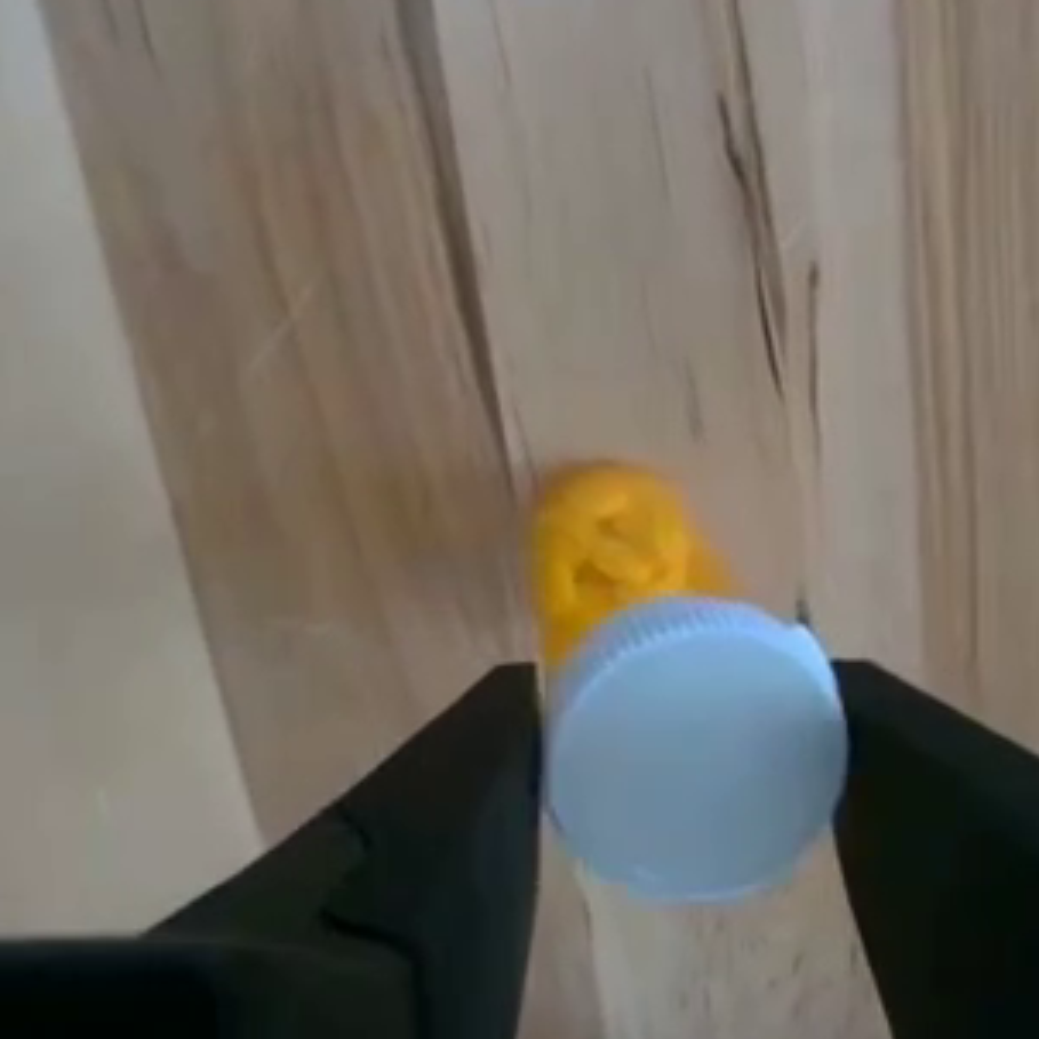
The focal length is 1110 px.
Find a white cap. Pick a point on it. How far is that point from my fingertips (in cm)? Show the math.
Where the fingertips would meet: pixel (700, 705), depth: about 10.9 cm
White cap: pixel (697, 721), depth: about 9.2 cm
Ahead = object depth - fingertip depth = 9.2 - 10.9 = -1.7 cm
Right of the fingertips: about -0.2 cm
Down from the fingertips: about -0.2 cm
Total distance = sqrt(ahead^2 + right^2 + down^2) = sqrt((-1.7)^2 + (-0.2)^2 + (-0.2)^2) = 1.7 cm
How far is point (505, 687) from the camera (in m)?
0.098
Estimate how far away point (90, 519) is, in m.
0.145
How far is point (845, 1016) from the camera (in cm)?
18.5
